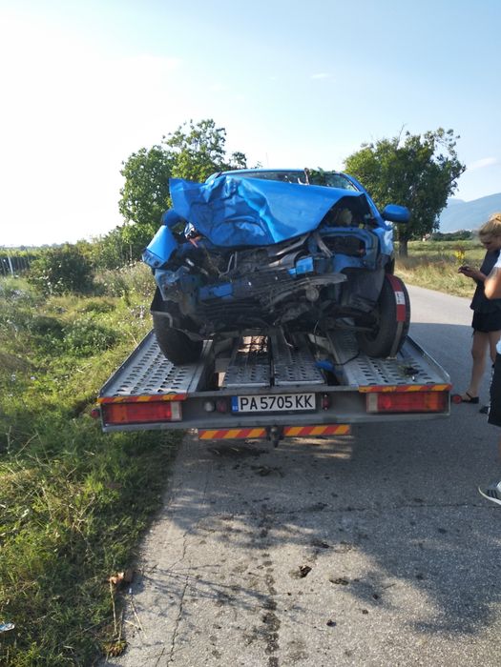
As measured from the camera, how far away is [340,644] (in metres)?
2.27

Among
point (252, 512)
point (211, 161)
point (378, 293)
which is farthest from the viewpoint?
point (211, 161)

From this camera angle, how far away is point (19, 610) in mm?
2527

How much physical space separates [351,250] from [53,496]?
2843 millimetres

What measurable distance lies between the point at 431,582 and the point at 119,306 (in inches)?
404

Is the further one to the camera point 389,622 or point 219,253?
point 219,253

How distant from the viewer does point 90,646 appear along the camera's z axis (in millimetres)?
2324

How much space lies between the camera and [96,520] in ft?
10.8

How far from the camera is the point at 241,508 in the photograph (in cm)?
350

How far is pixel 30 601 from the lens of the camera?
8.45 ft

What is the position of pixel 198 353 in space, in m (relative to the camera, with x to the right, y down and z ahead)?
(-0.48, 0.18, 4.68)

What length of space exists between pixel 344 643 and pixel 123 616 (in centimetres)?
109

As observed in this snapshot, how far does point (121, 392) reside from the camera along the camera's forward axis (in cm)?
376

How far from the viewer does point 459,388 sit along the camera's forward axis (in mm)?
5867

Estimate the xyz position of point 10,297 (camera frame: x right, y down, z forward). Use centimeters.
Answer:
(-498, -74, 1041)

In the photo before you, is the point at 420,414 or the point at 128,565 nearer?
the point at 128,565

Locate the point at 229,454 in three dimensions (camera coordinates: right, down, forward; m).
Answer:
(-0.19, 1.07, 4.44)

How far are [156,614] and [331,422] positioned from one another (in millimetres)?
1683

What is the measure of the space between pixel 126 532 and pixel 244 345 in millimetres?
2306

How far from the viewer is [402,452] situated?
170 inches

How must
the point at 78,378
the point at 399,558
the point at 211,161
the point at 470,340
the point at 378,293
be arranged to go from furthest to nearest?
the point at 211,161 → the point at 470,340 → the point at 78,378 → the point at 378,293 → the point at 399,558

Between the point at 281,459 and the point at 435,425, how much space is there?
1.66m

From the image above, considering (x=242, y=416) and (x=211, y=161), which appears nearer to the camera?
(x=242, y=416)
